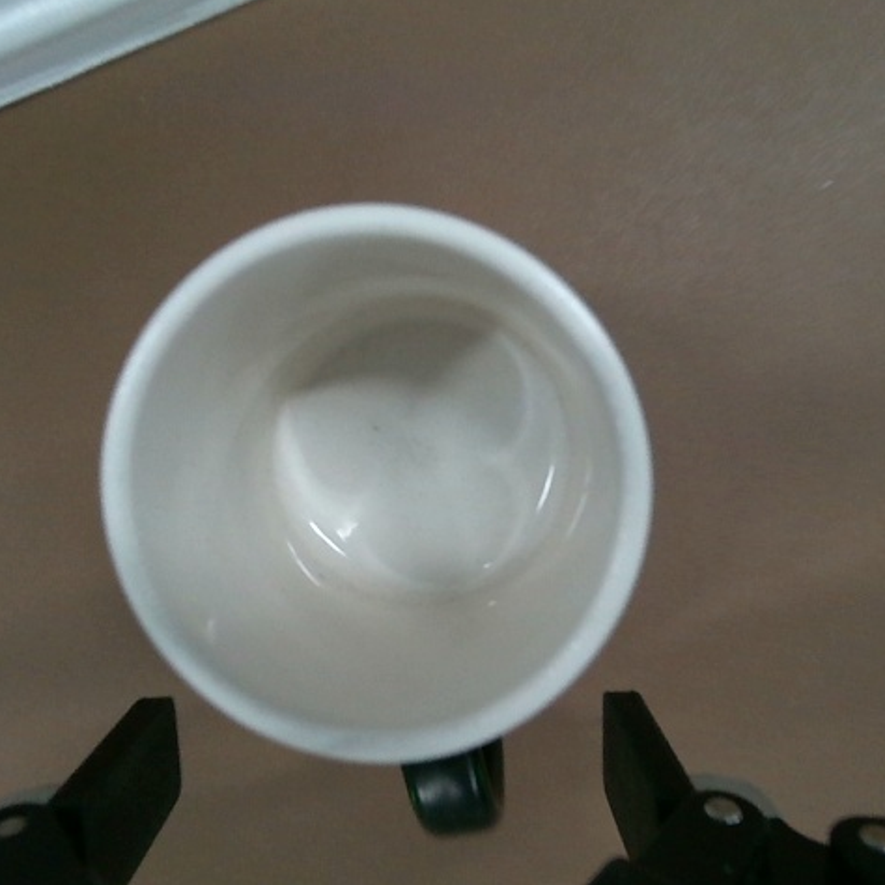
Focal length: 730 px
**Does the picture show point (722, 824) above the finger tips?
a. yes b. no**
b. no

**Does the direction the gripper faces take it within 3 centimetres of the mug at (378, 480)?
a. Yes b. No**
b. No

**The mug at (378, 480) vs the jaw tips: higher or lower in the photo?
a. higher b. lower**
a. higher

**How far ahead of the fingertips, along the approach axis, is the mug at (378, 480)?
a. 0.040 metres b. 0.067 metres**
a. 0.040 metres

